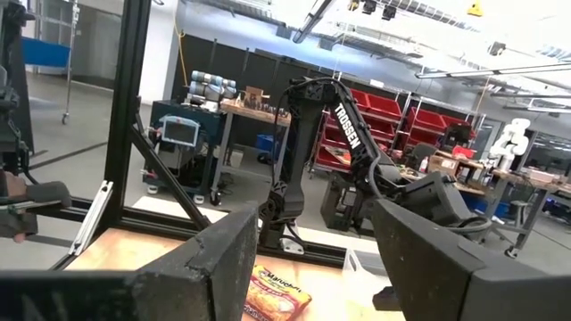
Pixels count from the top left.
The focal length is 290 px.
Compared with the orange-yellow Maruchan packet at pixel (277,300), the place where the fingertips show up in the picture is higher.
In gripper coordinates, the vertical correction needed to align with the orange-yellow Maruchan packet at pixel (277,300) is 33.0 centimeters down.
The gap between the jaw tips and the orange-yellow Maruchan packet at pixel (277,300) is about 43.1 centimeters.
